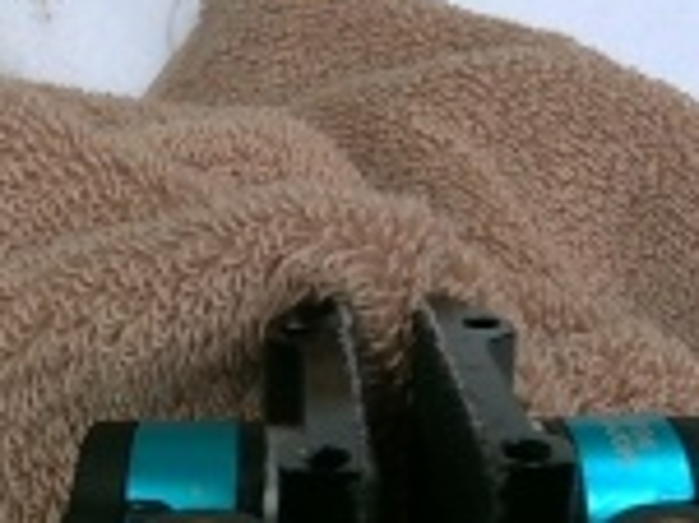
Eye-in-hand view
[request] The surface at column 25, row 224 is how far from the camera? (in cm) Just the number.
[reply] 11.9
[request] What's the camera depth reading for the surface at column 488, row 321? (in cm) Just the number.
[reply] 10.7
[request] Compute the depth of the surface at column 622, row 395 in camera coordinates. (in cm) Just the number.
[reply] 12.2
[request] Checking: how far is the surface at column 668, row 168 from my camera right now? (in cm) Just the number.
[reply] 16.0
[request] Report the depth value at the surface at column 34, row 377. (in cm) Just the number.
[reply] 10.1
